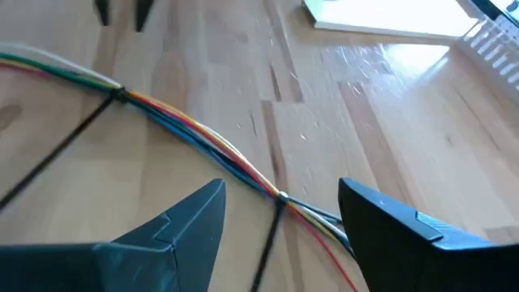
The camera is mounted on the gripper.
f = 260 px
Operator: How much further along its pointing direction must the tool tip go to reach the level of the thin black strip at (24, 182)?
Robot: approximately 1.4 in
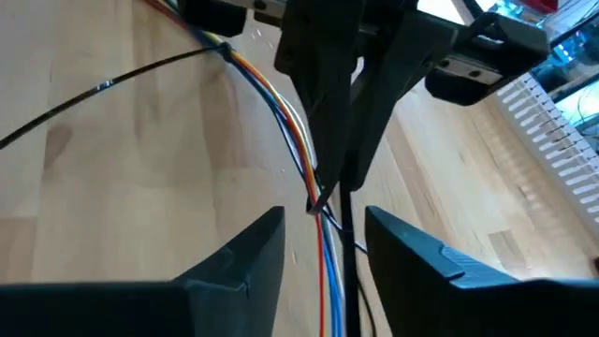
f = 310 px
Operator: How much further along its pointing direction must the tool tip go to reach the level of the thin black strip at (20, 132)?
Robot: approximately 2.5 in
